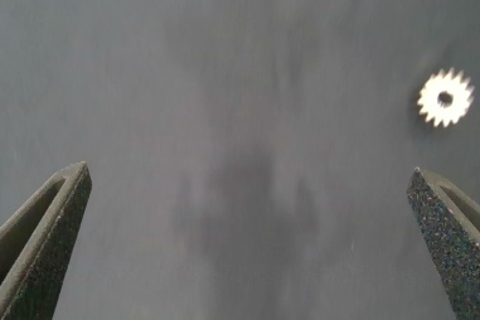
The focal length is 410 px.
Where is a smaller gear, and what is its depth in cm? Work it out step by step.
Pixel: (446, 93)
Endpoints: (428, 81), (462, 115)
Span in the image = √((462 - 428)² + (115 - 81)²) = 48 px
True span ≈ 4.1 cm
Distance = focal length · true span / span in the image = 410 · 4.1 / 48 = 35.0 cm
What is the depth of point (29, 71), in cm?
39.3
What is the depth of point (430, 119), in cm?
36.7
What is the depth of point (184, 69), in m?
0.381
